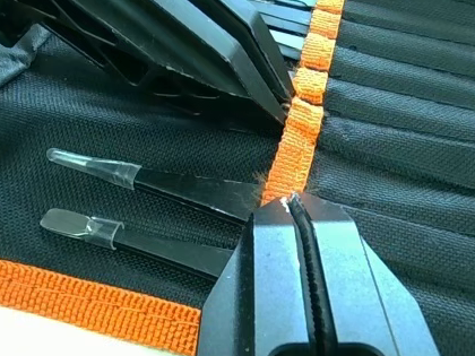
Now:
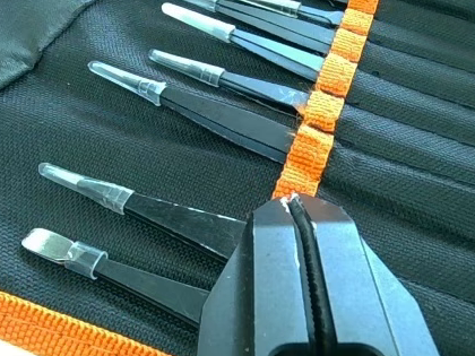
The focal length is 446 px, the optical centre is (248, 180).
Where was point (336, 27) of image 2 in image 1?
[312, 9]
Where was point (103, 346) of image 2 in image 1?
[131, 306]
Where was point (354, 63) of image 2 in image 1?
[332, 40]
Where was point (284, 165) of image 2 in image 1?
[283, 131]
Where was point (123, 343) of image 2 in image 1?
[150, 301]
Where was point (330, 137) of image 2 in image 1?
[320, 108]
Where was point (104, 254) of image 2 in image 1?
[121, 225]
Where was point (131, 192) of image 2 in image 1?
[139, 167]
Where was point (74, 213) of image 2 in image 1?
[86, 191]
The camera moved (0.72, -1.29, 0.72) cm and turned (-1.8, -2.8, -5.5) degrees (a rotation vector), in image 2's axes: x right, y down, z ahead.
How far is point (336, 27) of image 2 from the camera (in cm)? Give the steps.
In image 1: (312, 9)
Lens distortion: small
Corrected for the turn = (312, 9) rotated by (1.8, 2.8, 5.5) degrees = (353, -1)
Parallax in y = -1 − 27 = -28 px
Pixels from centre = -1 − 180 = -181 px
Depth = (focal length × move down − pixels from centre × move ahead) ÷ parallax = (446 × (-1.29) − (-181) × 0.72) ÷ (-28) = (-575.34 − (-130.32)) ÷ (-28) = -445.02 ÷ (-28) = 15.9 cm
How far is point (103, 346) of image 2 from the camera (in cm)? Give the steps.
In image 1: (131, 306)
Lens distortion: small
Corrected for the turn = (131, 306) rotated by (1.8, 2.8, 5.5) degrees = (144, 279)
Parallax in y = 279 − 346 = -67 px
Pixels from centre = 279 − 180 = 99 px
Depth = (focal length × move down − pixels from centre × move ahead) ÷ parallax = (446 × (-1.29) − 99 × 0.72) ÷ (-67) = (-575.34 − 71.28) ÷ (-67) = -646.62 ÷ (-67) = 9.7 cm
